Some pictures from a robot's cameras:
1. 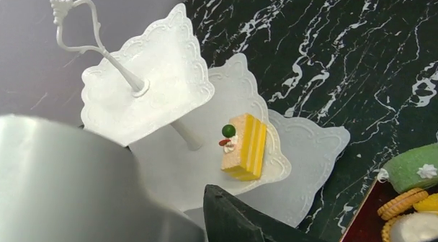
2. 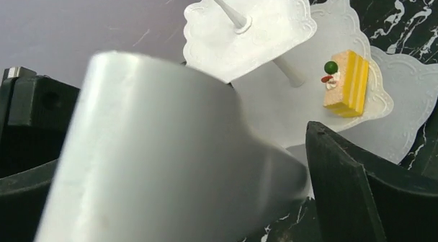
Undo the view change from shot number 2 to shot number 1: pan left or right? left
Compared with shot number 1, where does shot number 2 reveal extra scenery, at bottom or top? bottom
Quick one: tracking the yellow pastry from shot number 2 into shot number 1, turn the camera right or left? left
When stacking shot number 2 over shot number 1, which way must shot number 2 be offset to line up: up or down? down
